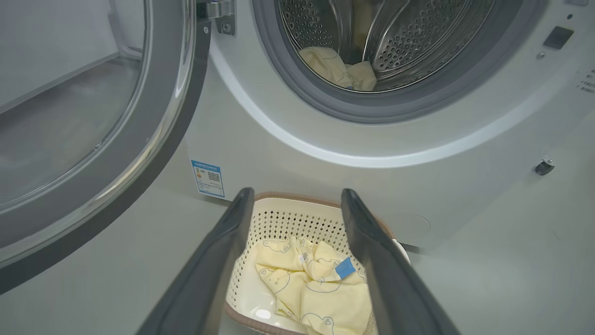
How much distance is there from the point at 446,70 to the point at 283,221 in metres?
0.392

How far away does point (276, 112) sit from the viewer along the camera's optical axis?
1.249 ft

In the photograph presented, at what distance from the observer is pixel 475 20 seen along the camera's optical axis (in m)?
0.290

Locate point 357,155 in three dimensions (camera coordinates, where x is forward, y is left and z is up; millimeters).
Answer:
(406, -109, 11)

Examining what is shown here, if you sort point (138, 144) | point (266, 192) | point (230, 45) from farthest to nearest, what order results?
1. point (266, 192)
2. point (230, 45)
3. point (138, 144)

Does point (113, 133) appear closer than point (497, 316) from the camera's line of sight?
Yes

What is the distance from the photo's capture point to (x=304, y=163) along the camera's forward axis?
1.378 feet

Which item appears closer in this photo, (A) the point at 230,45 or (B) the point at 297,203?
(A) the point at 230,45

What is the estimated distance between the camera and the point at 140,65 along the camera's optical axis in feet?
0.686

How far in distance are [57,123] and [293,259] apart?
40.9 centimetres

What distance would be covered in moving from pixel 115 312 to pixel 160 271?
95 millimetres

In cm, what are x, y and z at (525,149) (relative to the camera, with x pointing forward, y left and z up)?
(31.6, -33.4, 1.8)

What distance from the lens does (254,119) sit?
14.73 inches

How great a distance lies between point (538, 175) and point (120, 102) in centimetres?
127.9

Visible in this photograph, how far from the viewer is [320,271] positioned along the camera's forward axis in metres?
0.447

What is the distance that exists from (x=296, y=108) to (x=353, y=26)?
0.355 m

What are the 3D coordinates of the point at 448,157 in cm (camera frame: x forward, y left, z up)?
(35.1, -23.8, 0.6)

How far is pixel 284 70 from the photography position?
1.079 feet

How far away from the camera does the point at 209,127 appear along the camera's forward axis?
40.5cm

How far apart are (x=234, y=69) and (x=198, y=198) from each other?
1.227ft

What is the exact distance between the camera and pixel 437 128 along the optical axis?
1.127 feet

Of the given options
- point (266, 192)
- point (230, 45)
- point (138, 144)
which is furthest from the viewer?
point (266, 192)

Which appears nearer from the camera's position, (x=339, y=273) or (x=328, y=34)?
(x=339, y=273)
